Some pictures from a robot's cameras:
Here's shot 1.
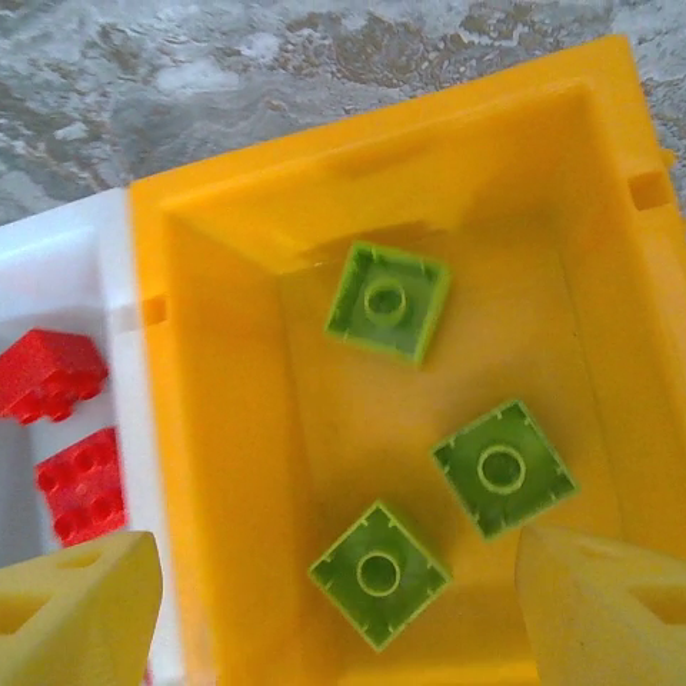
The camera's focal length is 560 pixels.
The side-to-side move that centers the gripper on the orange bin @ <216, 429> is 3.0 centimetres left.
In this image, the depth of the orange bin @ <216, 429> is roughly 14.1 centimetres.
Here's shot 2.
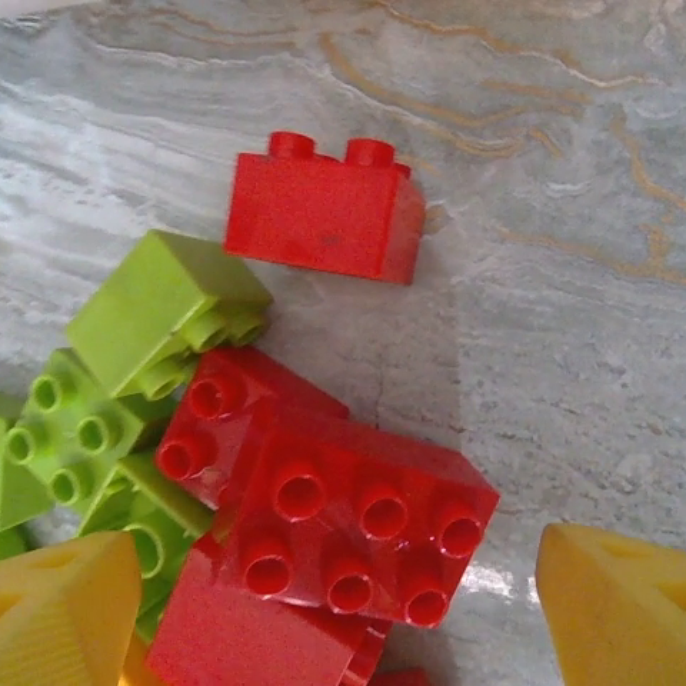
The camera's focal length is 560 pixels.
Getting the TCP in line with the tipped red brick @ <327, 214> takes 0.2 centimetres left and 5.0 centimetres up.
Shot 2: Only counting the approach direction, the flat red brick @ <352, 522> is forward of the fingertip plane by 0.8 centimetres.
